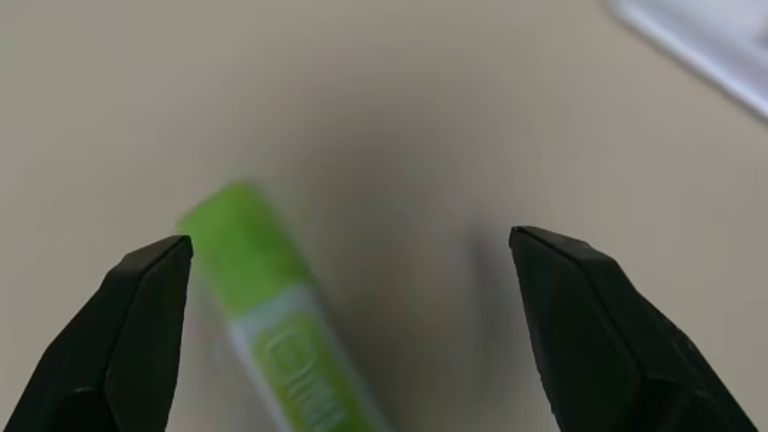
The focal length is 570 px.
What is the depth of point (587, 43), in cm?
15.3
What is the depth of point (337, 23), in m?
0.169
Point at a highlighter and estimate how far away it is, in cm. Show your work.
Pixel: (284, 327)
Edges: (241, 362), (326, 318)
Span in the image = sqrt((326 - 241)^2 + (362 - 318)^2) = 96 px
Physical span: about 2.5 cm
Depth = focal length * physical span / span in the image = 570 * 2.5 / 96 = 14.8 cm
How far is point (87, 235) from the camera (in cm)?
17.5
